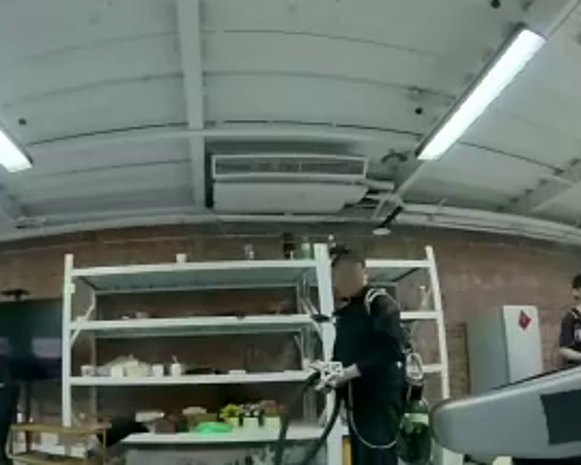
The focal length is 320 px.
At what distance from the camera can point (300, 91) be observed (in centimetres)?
238.7

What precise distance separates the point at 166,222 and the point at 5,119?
166.3 cm

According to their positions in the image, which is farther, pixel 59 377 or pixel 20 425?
pixel 59 377

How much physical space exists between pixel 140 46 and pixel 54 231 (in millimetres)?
2067

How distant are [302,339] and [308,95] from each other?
190.2cm

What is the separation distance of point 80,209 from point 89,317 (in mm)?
1277

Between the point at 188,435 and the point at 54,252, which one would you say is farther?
the point at 54,252

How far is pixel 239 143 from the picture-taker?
107.94 inches

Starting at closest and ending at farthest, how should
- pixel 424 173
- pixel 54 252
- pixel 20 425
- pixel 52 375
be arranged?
pixel 20 425, pixel 52 375, pixel 54 252, pixel 424 173

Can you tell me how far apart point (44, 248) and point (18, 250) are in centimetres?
31.7

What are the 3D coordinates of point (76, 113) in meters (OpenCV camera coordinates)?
(-1.428, -0.948, 2.051)

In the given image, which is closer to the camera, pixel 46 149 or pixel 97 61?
pixel 97 61

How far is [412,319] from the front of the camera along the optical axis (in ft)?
9.056

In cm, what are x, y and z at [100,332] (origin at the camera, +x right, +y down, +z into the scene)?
(-158.1, 78.7, 233.3)

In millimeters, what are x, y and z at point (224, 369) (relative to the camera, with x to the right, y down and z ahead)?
(-532, 1167, 2617)

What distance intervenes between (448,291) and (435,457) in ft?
5.704

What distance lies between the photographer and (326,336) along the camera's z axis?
2.351 metres

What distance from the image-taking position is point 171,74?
6.653ft

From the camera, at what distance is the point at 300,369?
2739 millimetres

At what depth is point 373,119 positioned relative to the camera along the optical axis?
8.975 ft

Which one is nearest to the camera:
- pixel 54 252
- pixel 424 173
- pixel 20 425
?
pixel 20 425

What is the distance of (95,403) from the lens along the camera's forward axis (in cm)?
218.4

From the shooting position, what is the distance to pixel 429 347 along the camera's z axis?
3144 mm
